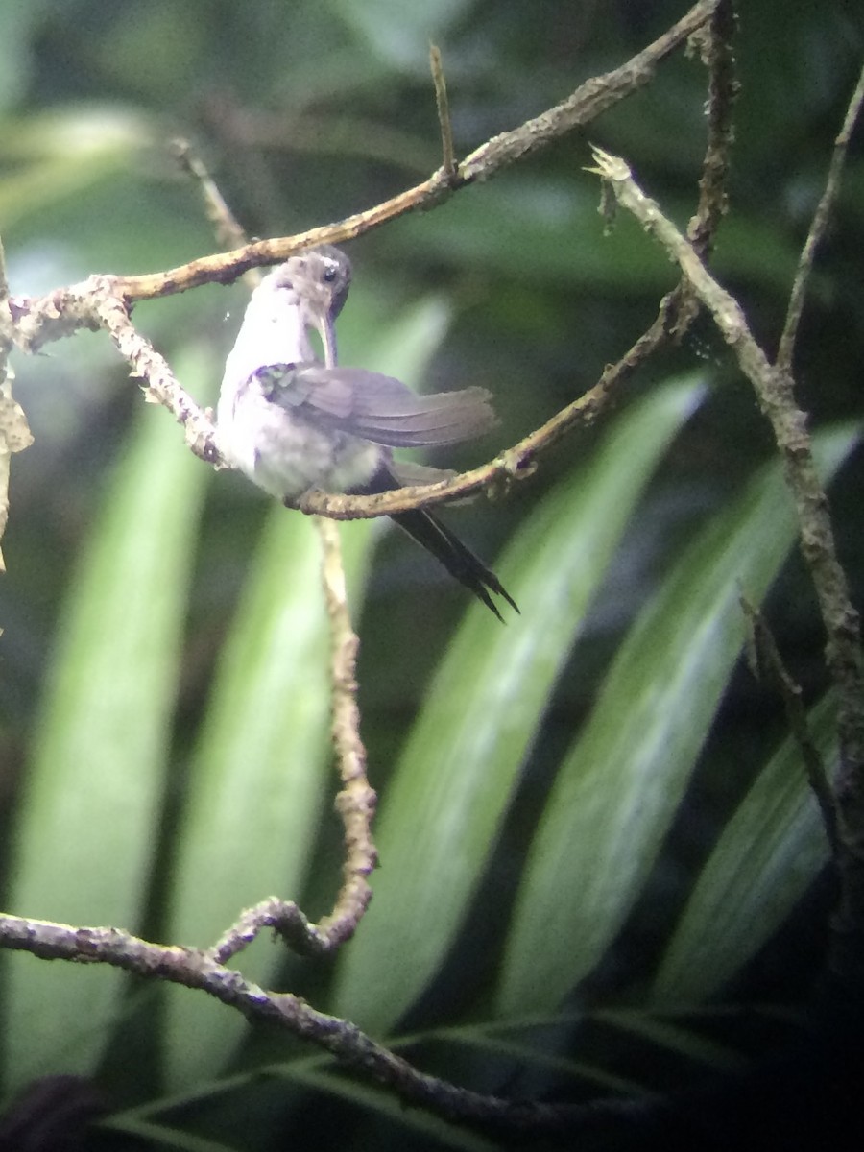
What's the 3D distance the spot at pixel [542, 593] to the green leaf located at [490, 718]?
0.034 metres
what's the real distance the spot at pixel [475, 300] to the spot at pixel [450, 286]
0.008 metres
Depth estimate for the green leaf located at [490, 718], please.
0.446 metres
The spot at pixel [450, 286] — depth?
0.470 metres
